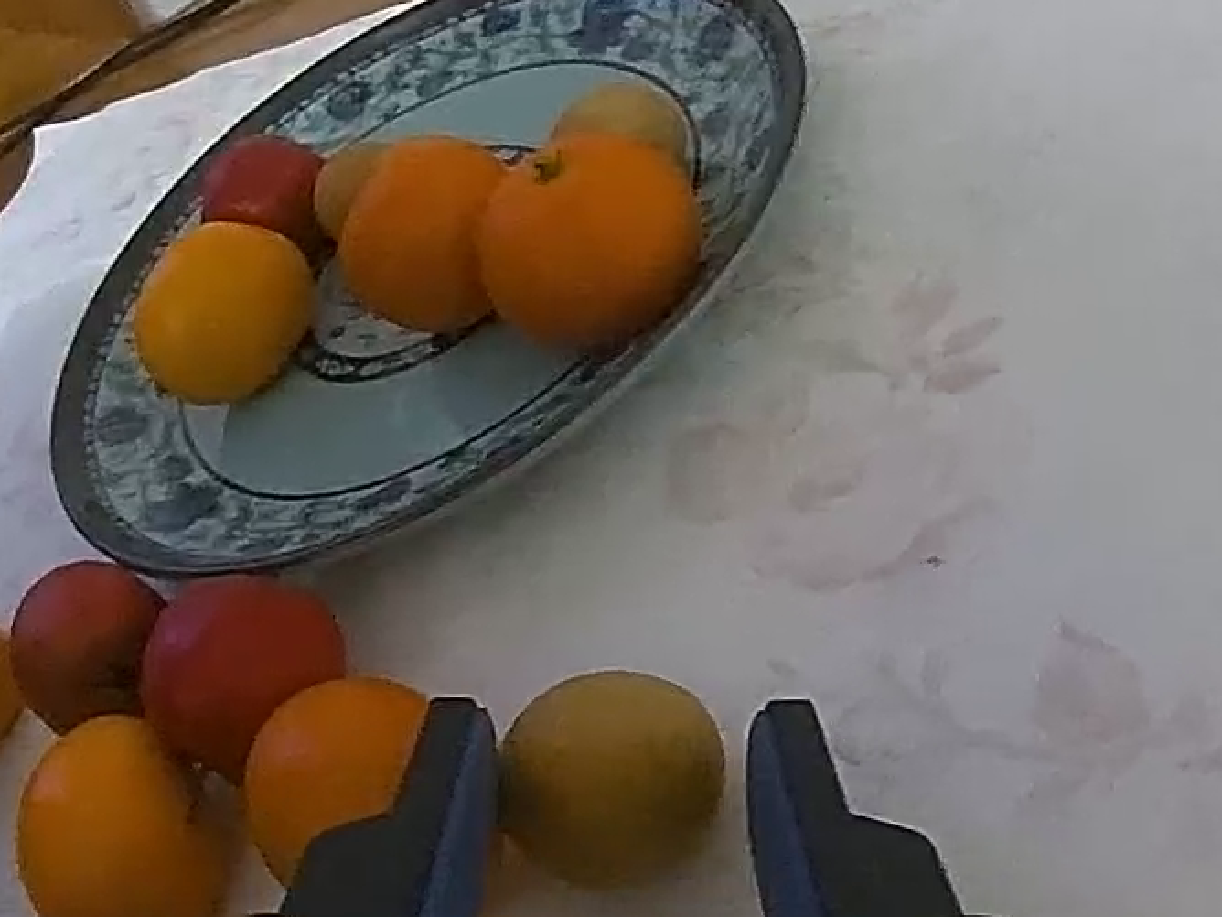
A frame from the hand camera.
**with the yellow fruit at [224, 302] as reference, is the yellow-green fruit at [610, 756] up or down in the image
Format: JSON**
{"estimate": "down"}

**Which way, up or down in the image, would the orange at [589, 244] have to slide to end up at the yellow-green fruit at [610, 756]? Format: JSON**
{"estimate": "down"}

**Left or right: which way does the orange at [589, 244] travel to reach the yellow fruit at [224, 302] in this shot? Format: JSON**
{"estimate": "left"}

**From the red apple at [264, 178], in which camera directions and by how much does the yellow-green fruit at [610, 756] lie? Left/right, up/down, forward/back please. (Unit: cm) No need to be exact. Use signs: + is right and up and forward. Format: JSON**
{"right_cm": 8, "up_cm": -9, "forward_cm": -11}

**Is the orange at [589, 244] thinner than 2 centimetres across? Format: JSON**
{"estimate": false}

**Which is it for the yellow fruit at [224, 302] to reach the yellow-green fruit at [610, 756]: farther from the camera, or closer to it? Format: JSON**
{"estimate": "closer"}

